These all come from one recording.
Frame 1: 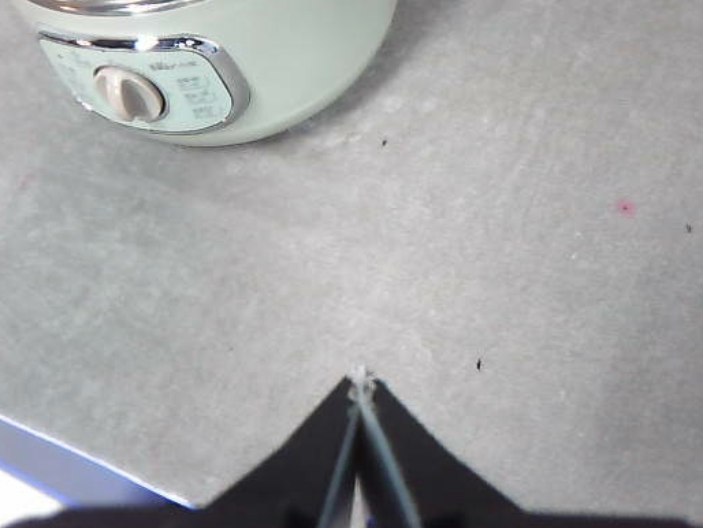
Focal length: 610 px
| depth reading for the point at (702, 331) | 13.1 in. |
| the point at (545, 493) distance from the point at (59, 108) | 16.8 in. |
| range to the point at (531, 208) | 15.0 in. |
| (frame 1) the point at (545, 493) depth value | 12.4 in. |
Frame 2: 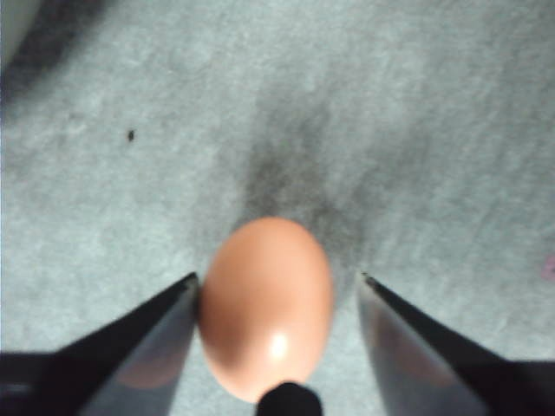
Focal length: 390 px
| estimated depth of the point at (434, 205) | 5.5 in. |
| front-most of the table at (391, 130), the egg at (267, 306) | The egg. |
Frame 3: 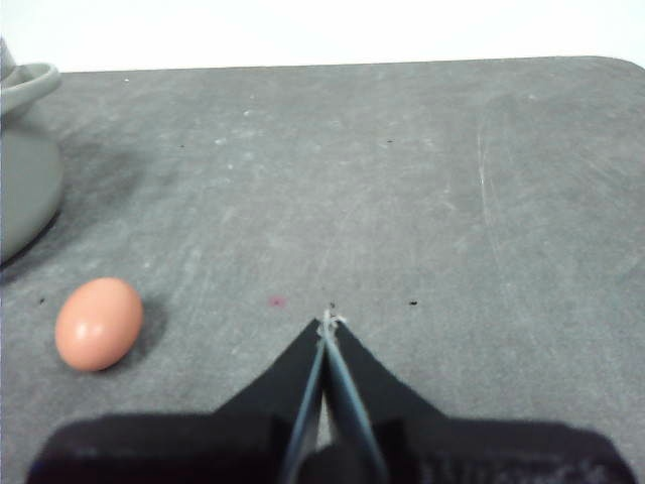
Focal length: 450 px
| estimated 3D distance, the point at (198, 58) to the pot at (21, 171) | 17.8 in. |
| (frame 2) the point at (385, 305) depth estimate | 4.3 in. |
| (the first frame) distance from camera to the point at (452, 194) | 15.5 in. |
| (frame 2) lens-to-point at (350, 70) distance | 5.3 in. |
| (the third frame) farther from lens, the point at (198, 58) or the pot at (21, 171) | The point at (198, 58). |
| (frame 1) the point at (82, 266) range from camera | 16.4 in. |
